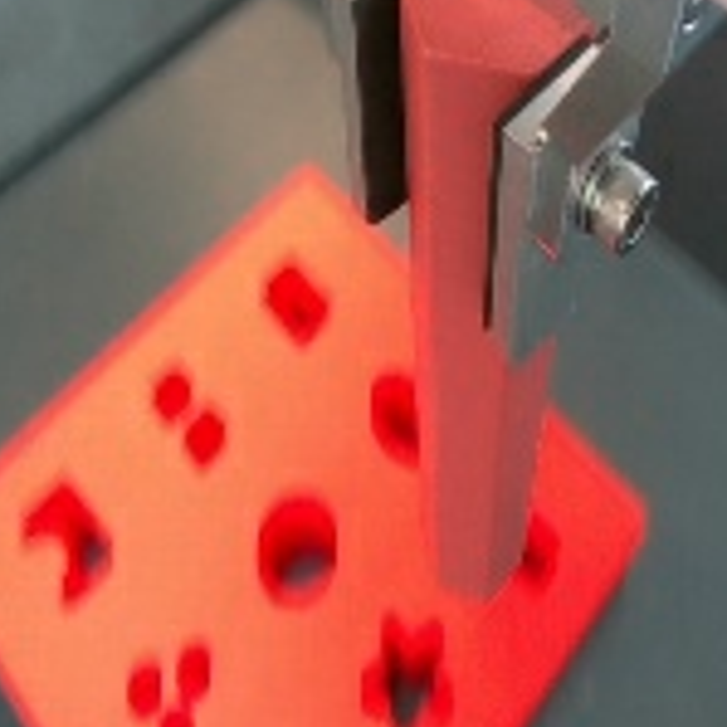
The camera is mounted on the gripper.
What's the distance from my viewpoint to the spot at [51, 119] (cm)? 51.4
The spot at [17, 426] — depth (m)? 0.428
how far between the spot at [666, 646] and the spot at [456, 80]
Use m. 0.308
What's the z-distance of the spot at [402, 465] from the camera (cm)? 35.2
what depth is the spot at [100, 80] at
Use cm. 52.8
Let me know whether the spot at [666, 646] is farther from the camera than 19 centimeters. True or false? True
